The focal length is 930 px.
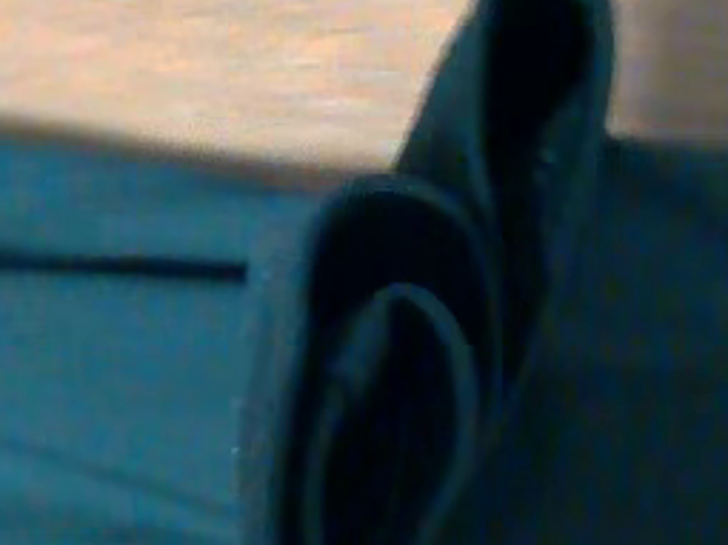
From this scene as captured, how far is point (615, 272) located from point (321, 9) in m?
0.087

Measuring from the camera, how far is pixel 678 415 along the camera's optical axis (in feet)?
0.629

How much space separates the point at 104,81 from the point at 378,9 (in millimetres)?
69

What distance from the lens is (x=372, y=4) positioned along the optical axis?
20.7cm

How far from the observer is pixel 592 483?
194 millimetres

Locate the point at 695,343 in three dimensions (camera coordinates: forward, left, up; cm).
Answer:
(19.1, -6.7, -1.5)

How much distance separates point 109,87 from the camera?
222 mm

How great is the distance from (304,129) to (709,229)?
0.088m

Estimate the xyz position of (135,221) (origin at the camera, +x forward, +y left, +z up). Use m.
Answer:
(0.216, 0.054, 0.012)

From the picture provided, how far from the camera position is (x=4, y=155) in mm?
228

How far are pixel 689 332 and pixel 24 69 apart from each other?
16.7cm

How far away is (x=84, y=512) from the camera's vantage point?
216mm

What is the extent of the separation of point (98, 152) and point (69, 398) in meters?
0.060

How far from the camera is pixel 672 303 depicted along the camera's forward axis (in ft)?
0.626

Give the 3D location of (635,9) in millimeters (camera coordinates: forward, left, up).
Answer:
(194, -55, 53)

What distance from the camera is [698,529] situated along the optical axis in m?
0.191

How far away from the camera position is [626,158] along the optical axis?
19.2 centimetres
